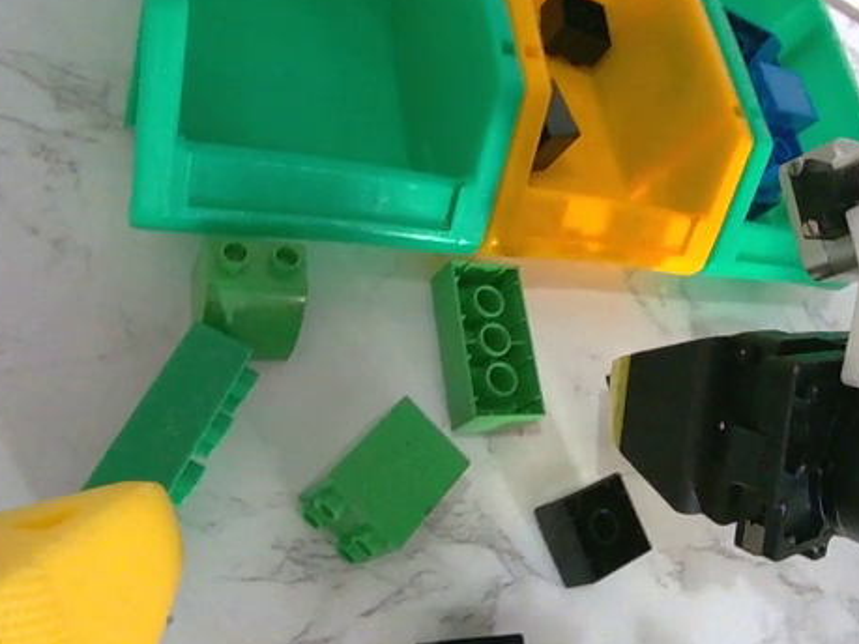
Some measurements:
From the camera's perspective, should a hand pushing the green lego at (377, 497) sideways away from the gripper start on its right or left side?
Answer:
right
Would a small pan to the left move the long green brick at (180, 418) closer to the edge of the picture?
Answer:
no
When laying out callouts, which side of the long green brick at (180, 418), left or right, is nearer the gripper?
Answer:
right
